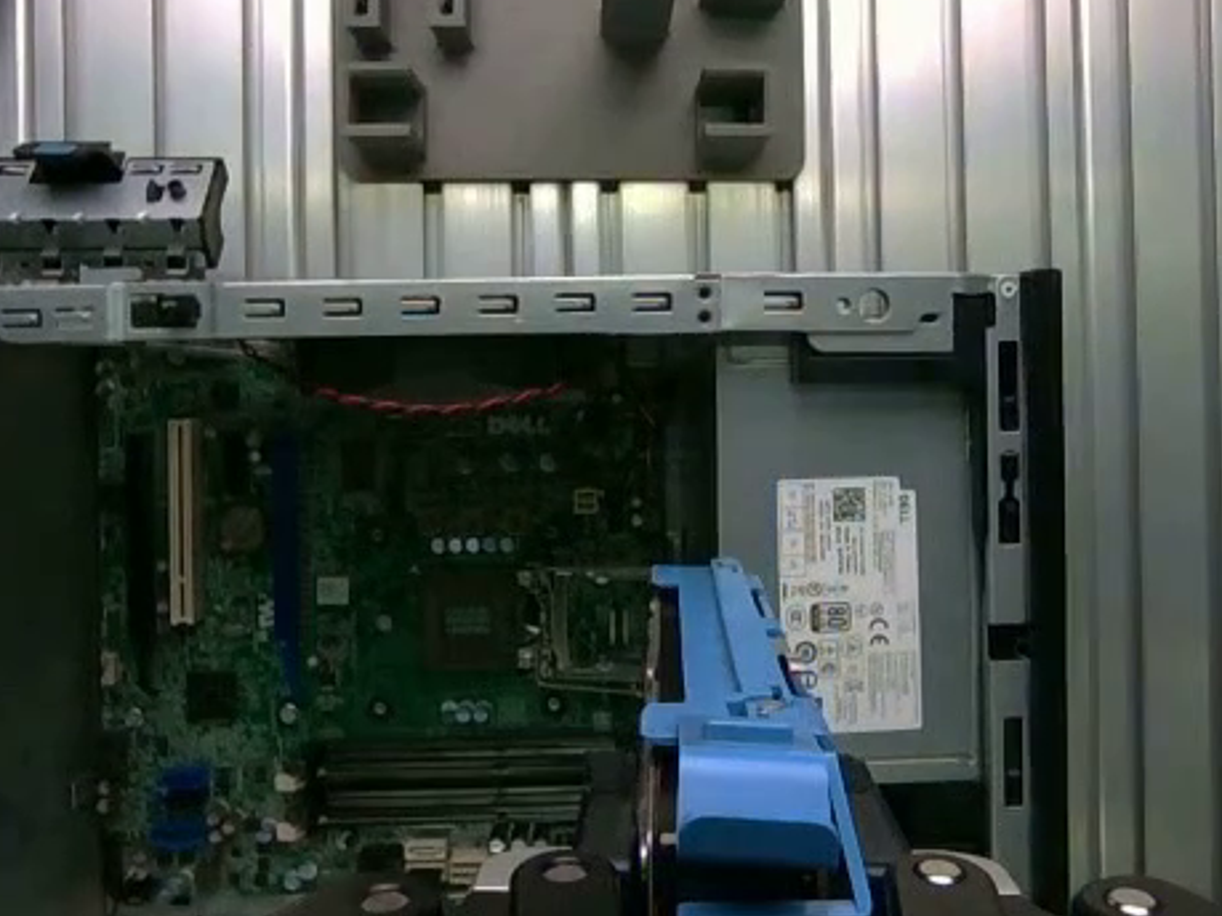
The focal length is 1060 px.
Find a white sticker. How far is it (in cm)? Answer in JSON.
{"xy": [845, 528], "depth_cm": 31.9}
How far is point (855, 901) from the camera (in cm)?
11.2
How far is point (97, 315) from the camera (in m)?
0.29
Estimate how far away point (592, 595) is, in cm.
45.5
